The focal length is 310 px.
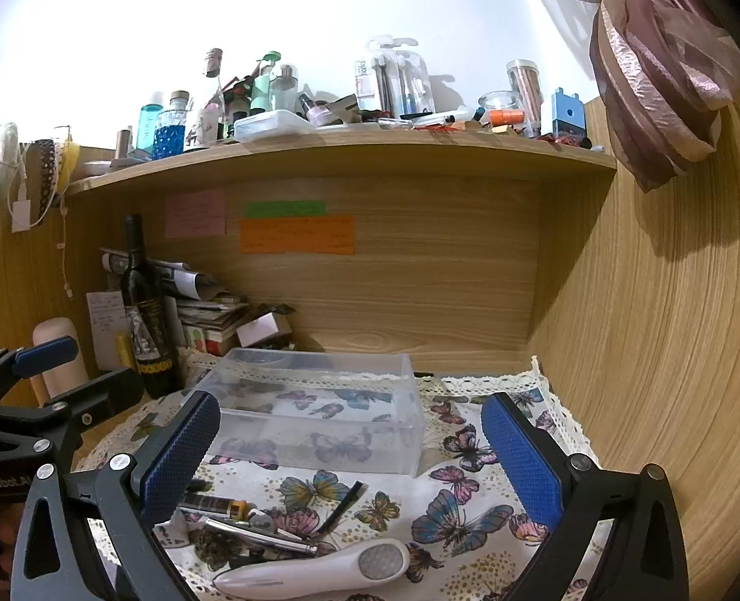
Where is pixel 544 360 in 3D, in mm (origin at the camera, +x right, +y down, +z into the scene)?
(280, 92, 436)

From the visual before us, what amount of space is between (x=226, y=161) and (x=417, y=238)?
313 mm

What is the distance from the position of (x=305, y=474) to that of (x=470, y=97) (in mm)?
615

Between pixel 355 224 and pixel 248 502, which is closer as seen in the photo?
pixel 248 502

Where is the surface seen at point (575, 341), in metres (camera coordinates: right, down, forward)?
(0.276, 0.051, 0.349)

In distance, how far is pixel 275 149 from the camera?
27.4 cm

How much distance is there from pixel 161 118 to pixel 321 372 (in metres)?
0.450

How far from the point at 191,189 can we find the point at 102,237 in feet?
0.656

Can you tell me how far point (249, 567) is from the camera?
0.153m

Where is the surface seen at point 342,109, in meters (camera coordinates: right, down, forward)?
(-0.023, -0.178, 0.251)

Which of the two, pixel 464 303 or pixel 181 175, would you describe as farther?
pixel 464 303

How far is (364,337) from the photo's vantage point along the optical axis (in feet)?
1.802

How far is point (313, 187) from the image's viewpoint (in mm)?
489

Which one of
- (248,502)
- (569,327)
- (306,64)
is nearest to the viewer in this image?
(248,502)

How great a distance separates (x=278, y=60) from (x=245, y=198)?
0.260 metres

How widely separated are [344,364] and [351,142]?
29.7 cm

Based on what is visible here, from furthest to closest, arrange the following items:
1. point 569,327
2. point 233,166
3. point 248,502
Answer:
point 569,327
point 233,166
point 248,502

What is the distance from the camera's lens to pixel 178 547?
0.556ft

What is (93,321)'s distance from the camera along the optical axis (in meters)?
0.392

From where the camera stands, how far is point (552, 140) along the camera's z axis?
24.6cm

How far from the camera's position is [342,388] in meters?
0.470

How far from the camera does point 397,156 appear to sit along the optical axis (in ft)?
1.052

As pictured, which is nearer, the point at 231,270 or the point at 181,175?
the point at 181,175
